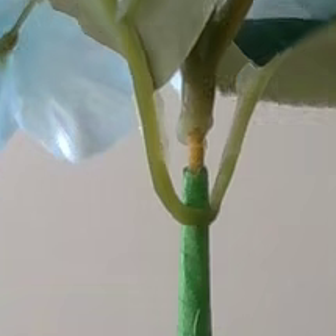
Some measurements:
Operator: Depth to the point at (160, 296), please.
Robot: Around 25.3 cm.
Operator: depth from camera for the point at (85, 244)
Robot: Around 26.1 cm.
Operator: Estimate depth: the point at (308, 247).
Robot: Around 24.5 cm.
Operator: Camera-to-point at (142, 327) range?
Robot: Around 25.3 cm.
